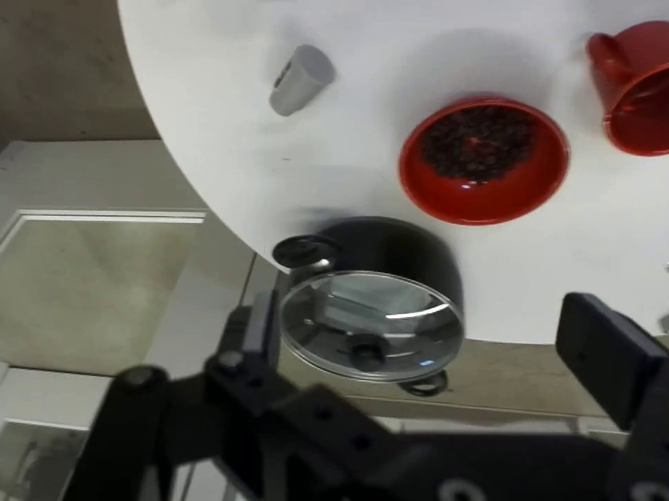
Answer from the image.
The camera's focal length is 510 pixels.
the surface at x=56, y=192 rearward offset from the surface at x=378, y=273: 2.6 ft
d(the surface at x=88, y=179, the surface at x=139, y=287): 1.1 ft
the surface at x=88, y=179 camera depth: 4.5 ft
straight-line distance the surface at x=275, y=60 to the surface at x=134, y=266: 3.4 ft
